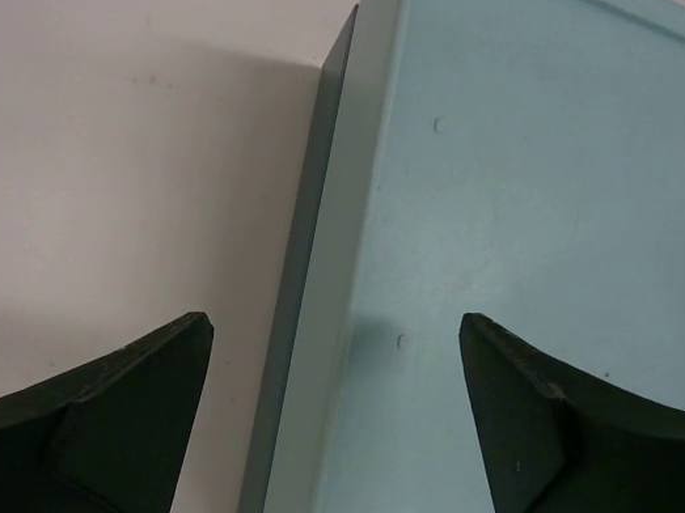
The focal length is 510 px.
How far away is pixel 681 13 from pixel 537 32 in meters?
0.074

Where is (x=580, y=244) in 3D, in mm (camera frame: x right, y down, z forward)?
(95, -5, 201)

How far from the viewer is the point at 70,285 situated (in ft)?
0.983

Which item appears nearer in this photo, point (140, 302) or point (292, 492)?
point (292, 492)

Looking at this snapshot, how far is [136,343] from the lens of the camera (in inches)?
4.55

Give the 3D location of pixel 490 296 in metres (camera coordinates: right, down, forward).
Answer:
(0.055, 0.015, 0.189)

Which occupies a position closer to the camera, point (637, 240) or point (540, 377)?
point (540, 377)

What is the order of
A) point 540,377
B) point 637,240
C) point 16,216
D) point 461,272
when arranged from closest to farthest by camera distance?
point 540,377
point 461,272
point 637,240
point 16,216

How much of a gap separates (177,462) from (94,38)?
28.2cm

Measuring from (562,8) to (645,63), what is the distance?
0.045m

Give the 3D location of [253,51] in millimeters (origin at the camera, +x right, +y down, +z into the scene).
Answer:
(-57, -132, 335)

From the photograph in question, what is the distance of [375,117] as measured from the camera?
7.23 inches

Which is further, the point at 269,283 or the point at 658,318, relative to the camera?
the point at 269,283

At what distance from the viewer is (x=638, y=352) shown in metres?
0.206

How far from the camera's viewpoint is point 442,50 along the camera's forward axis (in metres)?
0.187

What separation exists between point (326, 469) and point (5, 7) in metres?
0.312

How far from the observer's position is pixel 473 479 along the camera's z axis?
184 millimetres

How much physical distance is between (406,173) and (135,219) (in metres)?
0.195

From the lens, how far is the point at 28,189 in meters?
0.297

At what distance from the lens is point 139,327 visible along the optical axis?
0.308 metres

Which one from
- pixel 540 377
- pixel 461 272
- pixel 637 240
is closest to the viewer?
pixel 540 377

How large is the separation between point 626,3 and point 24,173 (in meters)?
0.317

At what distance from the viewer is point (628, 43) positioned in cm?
21.0
